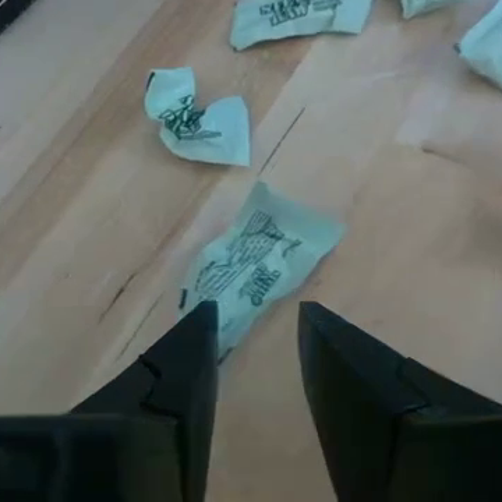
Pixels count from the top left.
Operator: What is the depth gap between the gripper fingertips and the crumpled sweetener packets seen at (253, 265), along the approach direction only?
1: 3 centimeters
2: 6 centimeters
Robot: 1: 3 centimeters
